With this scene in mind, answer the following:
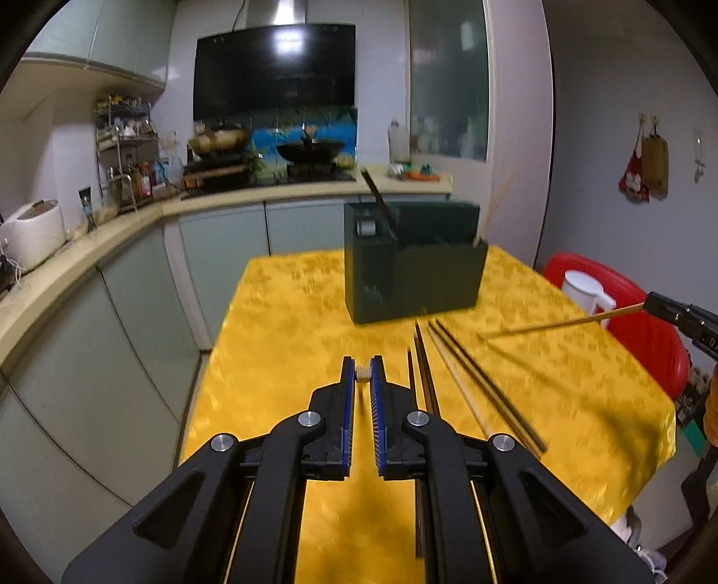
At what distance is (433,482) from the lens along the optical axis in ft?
0.164

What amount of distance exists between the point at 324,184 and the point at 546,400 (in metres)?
0.967

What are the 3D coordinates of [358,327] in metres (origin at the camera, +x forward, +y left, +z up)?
(0.391, 0.000, -0.041)

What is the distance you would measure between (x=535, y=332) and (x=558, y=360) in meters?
0.071

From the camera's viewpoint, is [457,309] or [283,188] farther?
[283,188]

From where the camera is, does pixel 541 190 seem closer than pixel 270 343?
No

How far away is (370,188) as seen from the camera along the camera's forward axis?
0.271m

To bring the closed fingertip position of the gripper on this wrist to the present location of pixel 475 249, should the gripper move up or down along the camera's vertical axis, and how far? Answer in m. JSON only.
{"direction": "up", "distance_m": 0.105}

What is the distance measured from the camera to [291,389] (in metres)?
0.289

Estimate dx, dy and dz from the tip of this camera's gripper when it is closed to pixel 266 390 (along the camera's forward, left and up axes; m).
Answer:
(0.155, 0.103, -0.067)

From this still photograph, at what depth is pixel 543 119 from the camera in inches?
27.41

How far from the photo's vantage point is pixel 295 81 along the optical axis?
1.038 m

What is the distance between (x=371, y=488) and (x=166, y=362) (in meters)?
0.987

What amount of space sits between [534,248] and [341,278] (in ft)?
2.991

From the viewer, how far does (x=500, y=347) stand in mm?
346

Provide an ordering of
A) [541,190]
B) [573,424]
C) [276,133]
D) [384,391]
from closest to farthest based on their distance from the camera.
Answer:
1. [384,391]
2. [573,424]
3. [541,190]
4. [276,133]

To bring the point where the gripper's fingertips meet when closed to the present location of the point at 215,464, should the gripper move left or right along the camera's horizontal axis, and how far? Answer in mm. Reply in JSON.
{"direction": "left", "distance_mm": 34}

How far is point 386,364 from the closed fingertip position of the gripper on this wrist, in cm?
20.3

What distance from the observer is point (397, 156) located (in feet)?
4.509

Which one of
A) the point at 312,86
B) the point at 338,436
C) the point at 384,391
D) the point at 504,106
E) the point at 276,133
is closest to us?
the point at 338,436

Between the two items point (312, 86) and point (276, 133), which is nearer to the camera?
point (312, 86)

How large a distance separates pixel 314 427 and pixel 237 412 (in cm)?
23.4

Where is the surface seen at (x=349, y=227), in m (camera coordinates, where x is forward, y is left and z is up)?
(0.343, 0.011, 0.090)

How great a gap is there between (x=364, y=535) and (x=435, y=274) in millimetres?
327

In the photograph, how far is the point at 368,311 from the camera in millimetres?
385

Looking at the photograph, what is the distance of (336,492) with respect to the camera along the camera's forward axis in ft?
0.617

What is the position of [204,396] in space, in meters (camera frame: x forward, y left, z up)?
(0.268, 0.176, -0.112)
